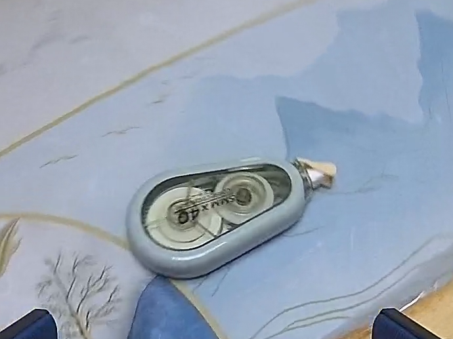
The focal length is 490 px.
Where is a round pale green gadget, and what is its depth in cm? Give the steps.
Position in the image: (193, 219)
Edges: (127, 234), (306, 202)
Apparent span = √((306 − 127)² + (234 − 202)²) = 182 px
Real span ≈ 8.0 cm
Distance from the camera = focal length × real span / apparent span = 490 × 8.0 / 182 = 21.5 cm
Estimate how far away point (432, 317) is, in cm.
17.2
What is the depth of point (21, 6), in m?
0.34
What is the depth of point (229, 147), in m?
0.25
